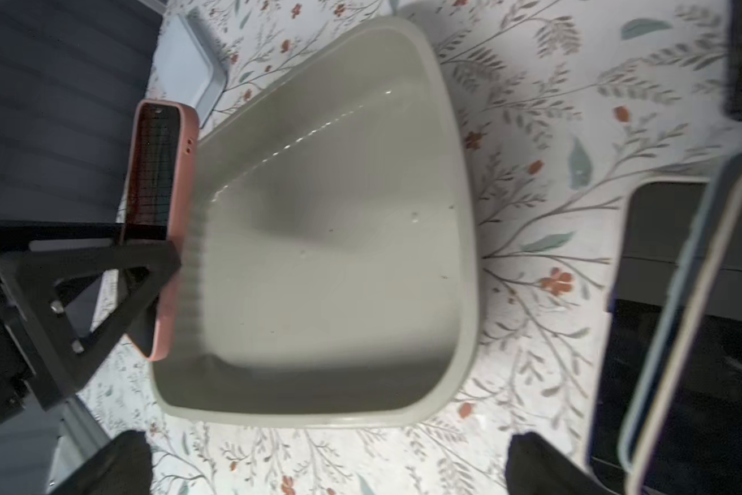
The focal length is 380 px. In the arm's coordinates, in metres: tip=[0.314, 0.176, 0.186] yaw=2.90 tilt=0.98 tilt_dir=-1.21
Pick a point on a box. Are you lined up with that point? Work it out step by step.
Box: at (334, 266)
Going straight down, the gripper lands at: (528, 398)
Error right in the picture ≈ -0.145 m
Error up in the picture ≈ 0.093 m
Picture right, in the arm's axes = (cos(yaw), sin(yaw)) = (cos(2.90), sin(2.90)) = (-0.971, 0.239)
Picture up, in the arm's axes = (-sin(yaw), cos(yaw)) = (-0.239, -0.971)
Move = error right * picture right + error up * picture up = -0.145 * (-0.971, 0.239) + 0.093 * (-0.239, -0.971) = (0.119, -0.125) m
Target = tip + move = (0.314, 0.176) + (0.119, -0.125) = (0.433, 0.051) m
Length of the move = sqrt(0.119^2 + (-0.125)^2) = 0.173 m
Lined up (within 0.02 m)? 0.173 >= 0.02, so no
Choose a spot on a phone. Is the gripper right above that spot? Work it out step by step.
Phone: at (159, 196)
Going straight down, the gripper lands at: (528, 398)
Error right in the picture ≈ -0.145 m
Error up in the picture ≈ 0.105 m
Picture right, in the arm's axes = (cos(yaw), sin(yaw)) = (cos(2.90), sin(2.90)) = (-0.971, 0.239)
Picture up, in the arm's axes = (-sin(yaw), cos(yaw)) = (-0.239, -0.971)
Move = error right * picture right + error up * picture up = -0.145 * (-0.971, 0.239) + 0.105 * (-0.239, -0.971) = (0.116, -0.137) m
Target = tip + move = (0.314, 0.176) + (0.116, -0.137) = (0.430, 0.039) m
Length of the move = sqrt(0.116^2 + (-0.137)^2) = 0.180 m
Lined up (within 0.02 m)? 0.180 >= 0.02, so no
